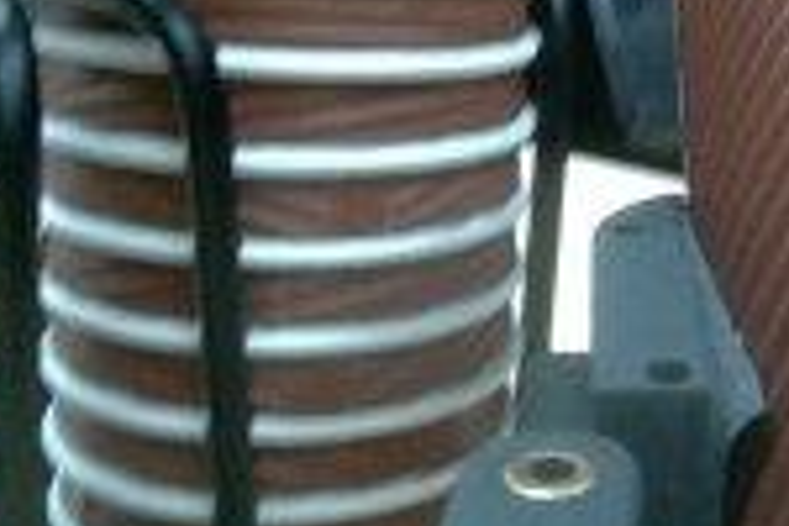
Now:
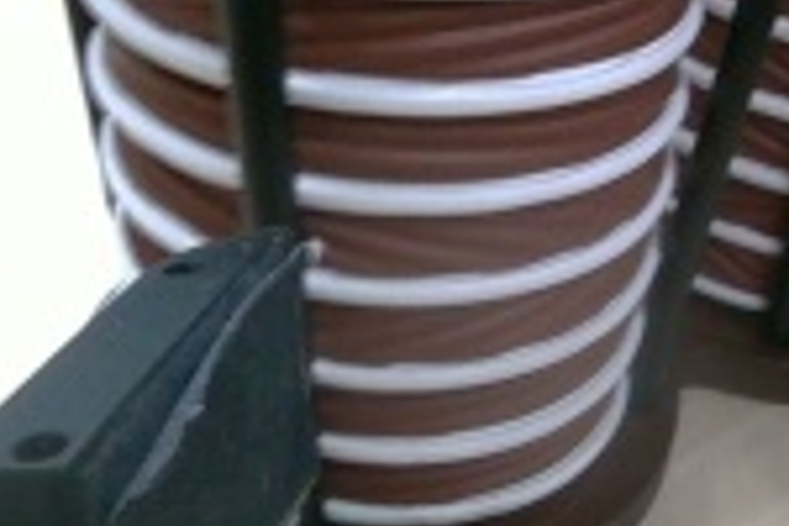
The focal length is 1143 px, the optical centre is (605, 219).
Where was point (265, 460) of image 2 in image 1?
on the gripper
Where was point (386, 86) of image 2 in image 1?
out of view
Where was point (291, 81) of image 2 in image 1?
out of view
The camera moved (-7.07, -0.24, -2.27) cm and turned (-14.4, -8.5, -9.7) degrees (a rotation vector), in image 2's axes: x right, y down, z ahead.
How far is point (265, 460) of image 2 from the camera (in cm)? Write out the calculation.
In image 1: it moves with the camera, so can't triangulate
Depth by eye ~ 9.2 cm
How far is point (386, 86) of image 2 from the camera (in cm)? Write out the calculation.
In image 1: out of view, so can't triangulate
Depth by eye ~ 13.1 cm
